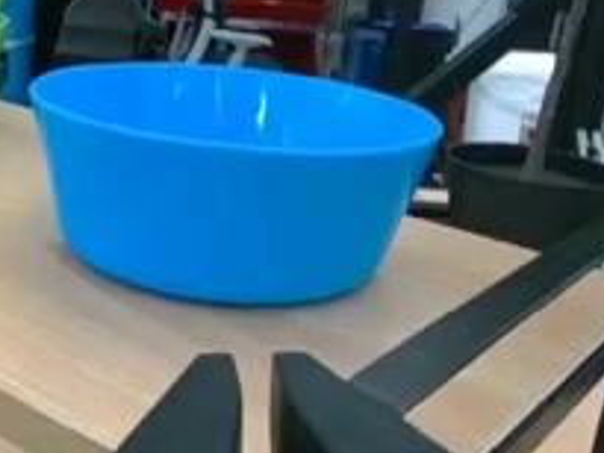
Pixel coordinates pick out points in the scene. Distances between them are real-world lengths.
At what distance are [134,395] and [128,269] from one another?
6.0cm

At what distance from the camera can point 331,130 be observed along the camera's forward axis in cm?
32.3

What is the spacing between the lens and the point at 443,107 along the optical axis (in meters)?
0.789

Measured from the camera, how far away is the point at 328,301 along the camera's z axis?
0.267m

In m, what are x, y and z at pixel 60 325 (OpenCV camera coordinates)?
(-0.060, 0.024, 0.228)

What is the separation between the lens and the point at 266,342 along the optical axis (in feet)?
0.771

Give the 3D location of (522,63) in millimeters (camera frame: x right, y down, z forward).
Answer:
(173, -131, 798)

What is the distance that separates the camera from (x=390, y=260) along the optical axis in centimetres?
30.6

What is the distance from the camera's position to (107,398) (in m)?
0.198

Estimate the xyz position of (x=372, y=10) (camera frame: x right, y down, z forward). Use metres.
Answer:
(0.248, -0.811, 3.657)

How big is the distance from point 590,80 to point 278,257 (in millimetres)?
556

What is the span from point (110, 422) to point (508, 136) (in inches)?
25.83

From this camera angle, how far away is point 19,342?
21.6 cm

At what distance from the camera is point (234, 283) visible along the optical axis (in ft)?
0.817

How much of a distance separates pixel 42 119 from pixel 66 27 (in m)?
0.479

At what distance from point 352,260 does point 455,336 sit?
0.128 ft

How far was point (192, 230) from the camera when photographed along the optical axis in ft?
0.785
